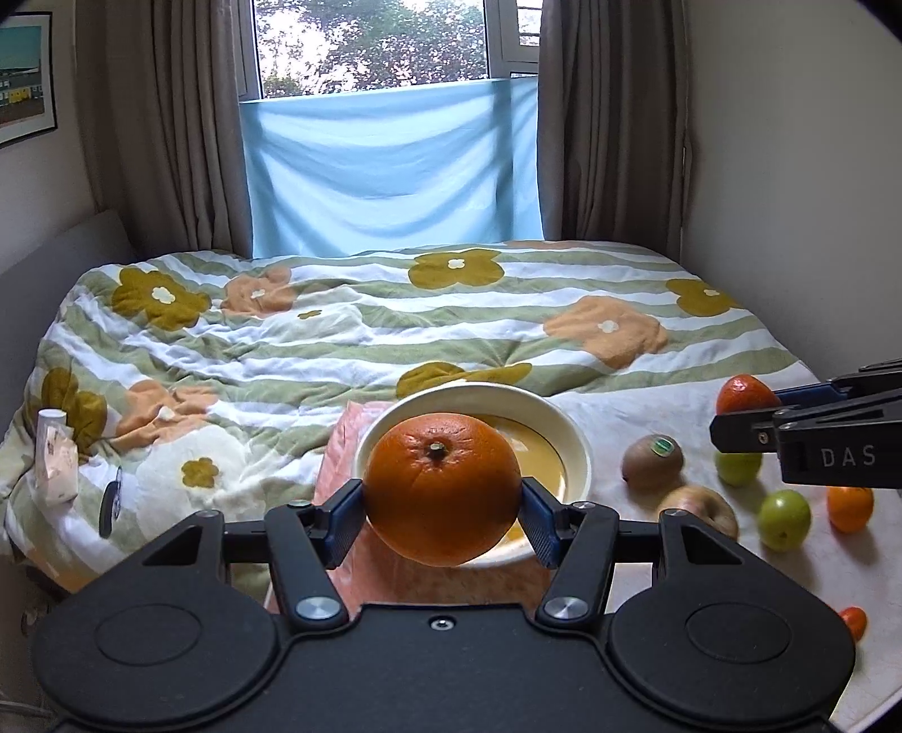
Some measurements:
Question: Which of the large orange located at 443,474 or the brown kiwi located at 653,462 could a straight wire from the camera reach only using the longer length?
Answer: The brown kiwi.

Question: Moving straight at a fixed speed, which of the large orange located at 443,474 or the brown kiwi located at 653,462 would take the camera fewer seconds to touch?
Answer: The large orange.

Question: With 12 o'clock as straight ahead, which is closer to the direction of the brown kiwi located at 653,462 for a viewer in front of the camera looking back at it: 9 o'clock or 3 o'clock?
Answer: 9 o'clock.

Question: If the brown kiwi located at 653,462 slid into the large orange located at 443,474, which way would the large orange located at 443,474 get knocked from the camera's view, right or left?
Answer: Left.

